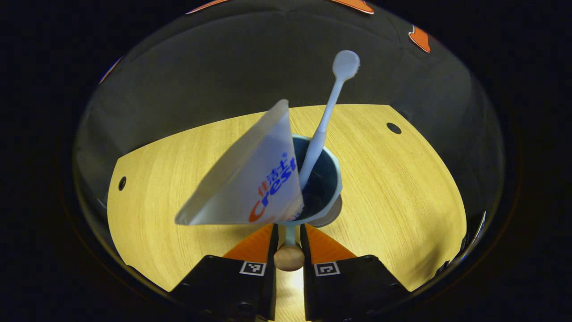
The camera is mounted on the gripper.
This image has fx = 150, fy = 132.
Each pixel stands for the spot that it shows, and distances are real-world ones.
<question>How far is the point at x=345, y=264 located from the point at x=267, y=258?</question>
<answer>approx. 47 mm</answer>
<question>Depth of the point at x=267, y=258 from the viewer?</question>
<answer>approx. 69 mm</answer>
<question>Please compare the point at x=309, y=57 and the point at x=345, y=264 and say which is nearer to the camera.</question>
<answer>the point at x=345, y=264</answer>
